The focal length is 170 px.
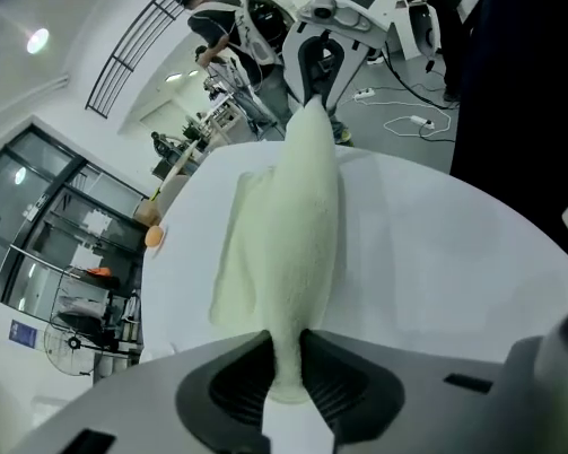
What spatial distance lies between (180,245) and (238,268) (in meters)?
0.296

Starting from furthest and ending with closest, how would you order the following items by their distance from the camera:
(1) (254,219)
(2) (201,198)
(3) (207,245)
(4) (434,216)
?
1. (2) (201,198)
2. (3) (207,245)
3. (1) (254,219)
4. (4) (434,216)

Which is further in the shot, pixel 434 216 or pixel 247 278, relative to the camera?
pixel 247 278

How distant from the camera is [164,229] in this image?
622mm

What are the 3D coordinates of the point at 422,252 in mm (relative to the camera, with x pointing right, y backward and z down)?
(136, -138, 21)

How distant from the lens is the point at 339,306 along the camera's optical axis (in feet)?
0.507

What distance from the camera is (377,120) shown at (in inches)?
51.34

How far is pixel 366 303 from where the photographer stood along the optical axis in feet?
0.470

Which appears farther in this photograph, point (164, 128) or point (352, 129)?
point (164, 128)

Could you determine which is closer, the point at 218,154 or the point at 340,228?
the point at 340,228

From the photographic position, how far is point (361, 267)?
6.44 inches

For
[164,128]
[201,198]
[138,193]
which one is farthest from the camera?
[164,128]

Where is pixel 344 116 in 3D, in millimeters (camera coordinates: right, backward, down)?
(624, -1582, -1154)

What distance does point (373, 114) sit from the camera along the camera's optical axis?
1.371m

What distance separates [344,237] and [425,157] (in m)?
1.227

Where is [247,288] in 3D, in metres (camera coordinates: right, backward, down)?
(-0.052, -0.230, 0.088)

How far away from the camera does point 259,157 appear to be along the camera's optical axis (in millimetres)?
415

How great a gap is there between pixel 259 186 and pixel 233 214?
0.250 ft

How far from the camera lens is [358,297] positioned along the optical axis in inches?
5.90

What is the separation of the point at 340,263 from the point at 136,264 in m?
4.071

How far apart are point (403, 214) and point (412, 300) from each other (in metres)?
0.093

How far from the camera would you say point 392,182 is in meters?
0.192

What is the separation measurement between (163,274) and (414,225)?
59.6 centimetres
